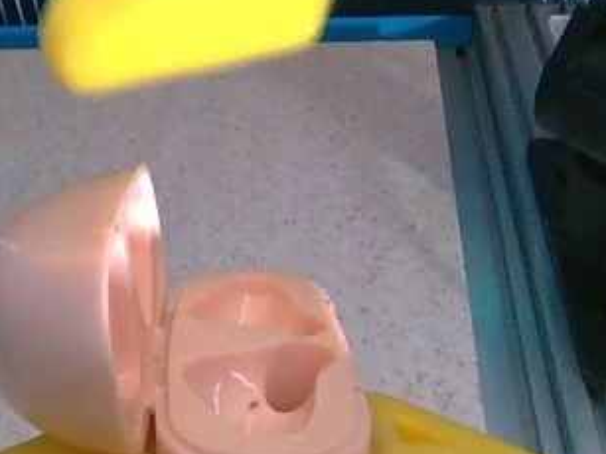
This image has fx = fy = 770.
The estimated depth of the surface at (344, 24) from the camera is 27.9 inches.
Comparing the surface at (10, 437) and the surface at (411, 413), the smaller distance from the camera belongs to the surface at (411, 413).
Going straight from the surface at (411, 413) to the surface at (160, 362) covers 1.0 inches.
